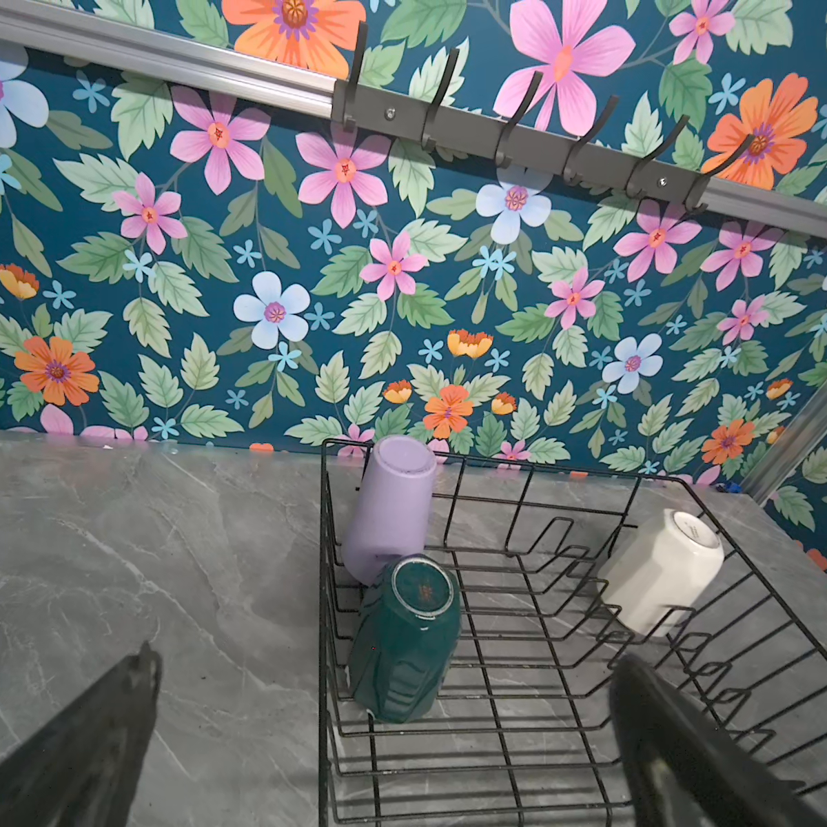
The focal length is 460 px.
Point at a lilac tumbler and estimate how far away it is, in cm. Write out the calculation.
Position in the image: (389, 524)
Endpoints: (356, 501), (427, 522)
Apparent size = sqrt((427 - 356)^2 + (522 - 501)^2) = 74 px
Real size ≈ 7.0 cm
Distance = focal length * real size / apparent size = 460 * 7.0 / 74 = 43.5 cm
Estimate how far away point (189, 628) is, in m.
0.42
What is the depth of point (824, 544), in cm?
72.7
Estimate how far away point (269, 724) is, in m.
0.38
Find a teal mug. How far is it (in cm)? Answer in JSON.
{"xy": [407, 632], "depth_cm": 32.1}
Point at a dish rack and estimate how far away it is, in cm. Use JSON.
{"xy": [508, 756], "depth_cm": 39.4}
